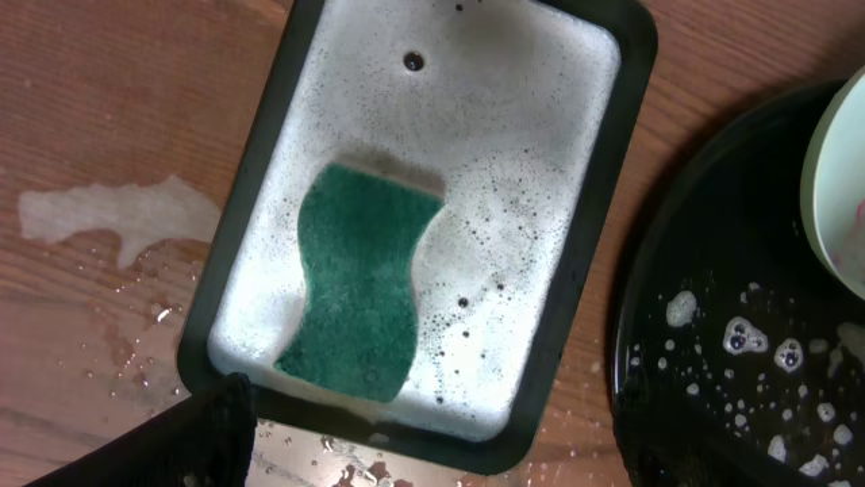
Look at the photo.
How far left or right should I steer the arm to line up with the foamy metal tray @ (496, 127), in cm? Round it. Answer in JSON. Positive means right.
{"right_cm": 4}
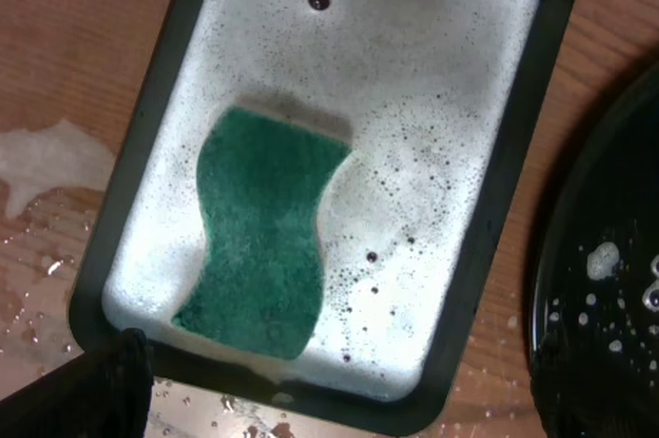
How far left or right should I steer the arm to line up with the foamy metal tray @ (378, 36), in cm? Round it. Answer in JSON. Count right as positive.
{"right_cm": 2}
